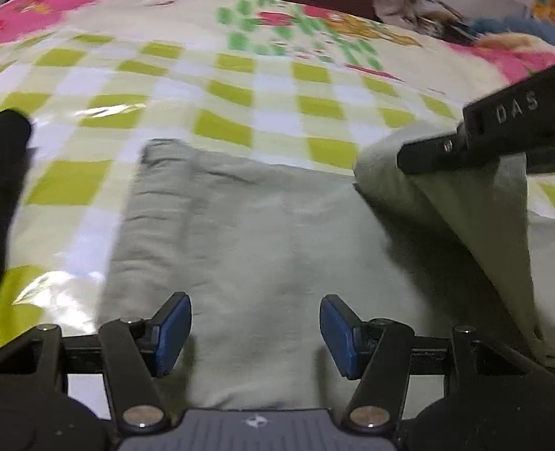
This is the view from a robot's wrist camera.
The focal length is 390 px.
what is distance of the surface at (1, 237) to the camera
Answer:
That's 0.200 m.
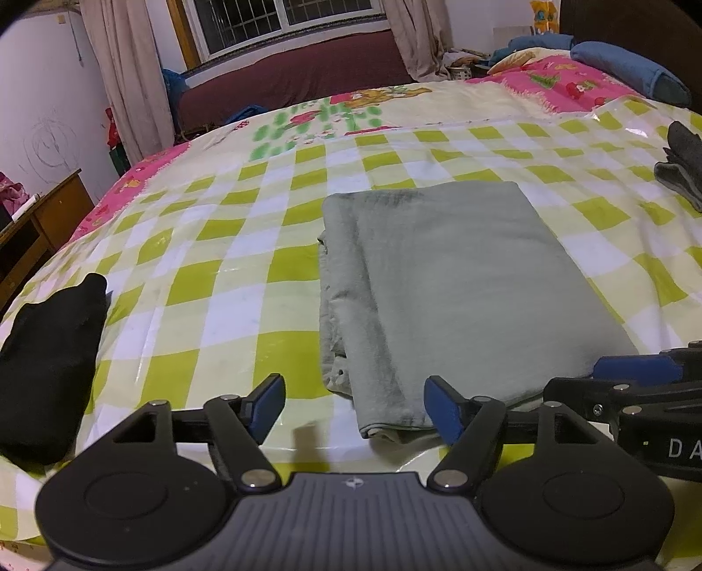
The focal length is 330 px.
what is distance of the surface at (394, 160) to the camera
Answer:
That's 0.446 m.
